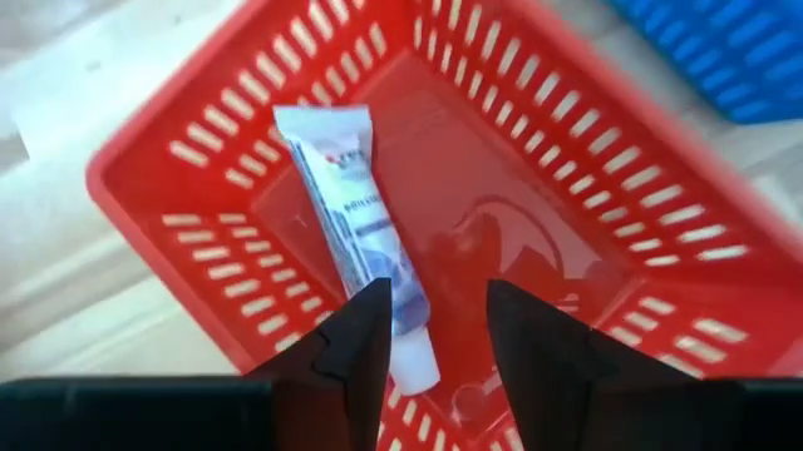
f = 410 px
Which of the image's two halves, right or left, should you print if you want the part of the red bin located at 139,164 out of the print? Right.
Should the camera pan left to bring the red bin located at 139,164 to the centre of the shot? Yes.
